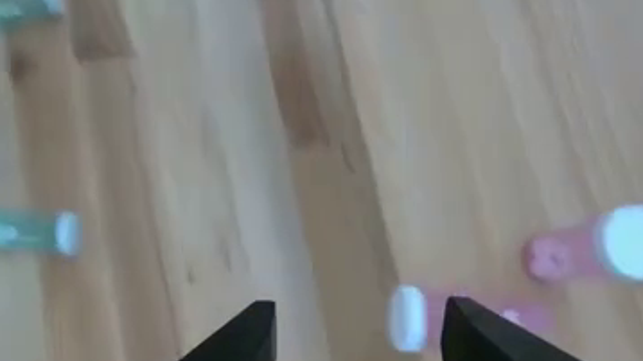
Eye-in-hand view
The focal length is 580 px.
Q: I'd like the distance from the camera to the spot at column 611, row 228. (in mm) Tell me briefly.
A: Looks like 208 mm.
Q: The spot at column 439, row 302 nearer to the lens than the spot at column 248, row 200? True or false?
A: true
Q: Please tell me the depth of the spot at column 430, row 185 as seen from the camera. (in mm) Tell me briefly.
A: It's roughly 265 mm from the lens.
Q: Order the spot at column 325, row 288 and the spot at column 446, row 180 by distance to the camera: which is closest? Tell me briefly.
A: The spot at column 446, row 180 sits closer.
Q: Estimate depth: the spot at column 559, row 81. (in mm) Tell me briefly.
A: That's 288 mm.
